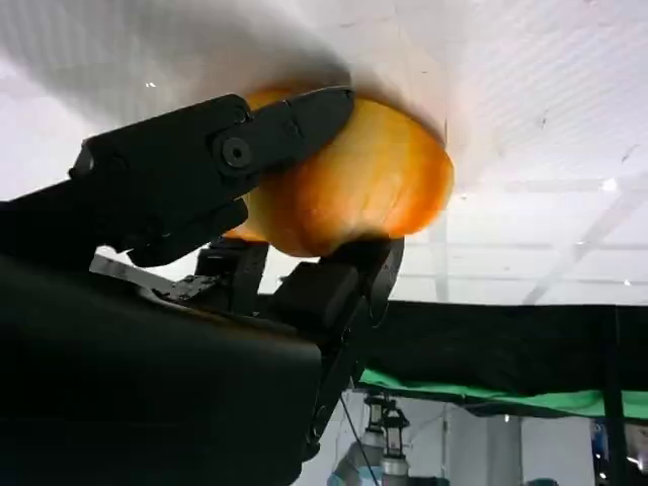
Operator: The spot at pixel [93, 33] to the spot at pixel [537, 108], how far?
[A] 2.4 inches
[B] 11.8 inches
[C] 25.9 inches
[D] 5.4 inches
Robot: [D] 5.4 inches
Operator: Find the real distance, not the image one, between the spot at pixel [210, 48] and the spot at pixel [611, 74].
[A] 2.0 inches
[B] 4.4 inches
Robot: [B] 4.4 inches
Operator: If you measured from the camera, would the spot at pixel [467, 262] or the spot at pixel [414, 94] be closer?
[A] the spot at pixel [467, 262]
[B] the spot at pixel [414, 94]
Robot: [B] the spot at pixel [414, 94]
